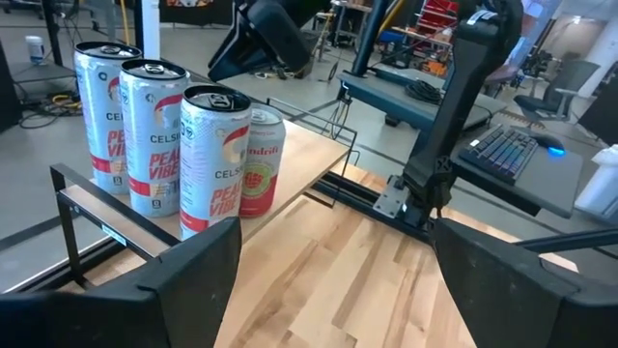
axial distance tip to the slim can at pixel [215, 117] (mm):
141
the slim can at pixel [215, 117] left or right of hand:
left
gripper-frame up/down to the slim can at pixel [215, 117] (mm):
17 up
